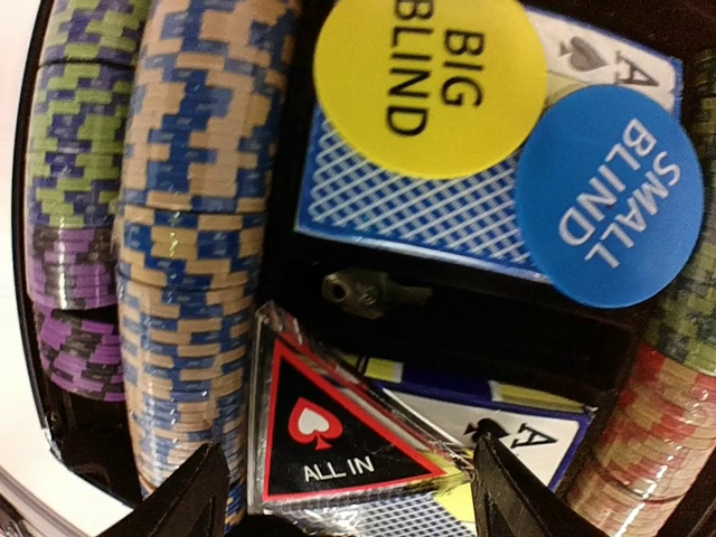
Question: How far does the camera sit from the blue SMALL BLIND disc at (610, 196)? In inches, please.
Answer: 2.7 in

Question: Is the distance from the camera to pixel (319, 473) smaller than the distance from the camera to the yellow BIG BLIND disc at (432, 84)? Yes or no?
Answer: no

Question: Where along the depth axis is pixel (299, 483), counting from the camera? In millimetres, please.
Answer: 101 mm

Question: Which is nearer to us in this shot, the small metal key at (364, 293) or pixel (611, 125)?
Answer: pixel (611, 125)

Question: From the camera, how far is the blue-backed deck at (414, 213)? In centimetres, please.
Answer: 8.4 cm

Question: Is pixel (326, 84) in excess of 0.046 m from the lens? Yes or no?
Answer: yes

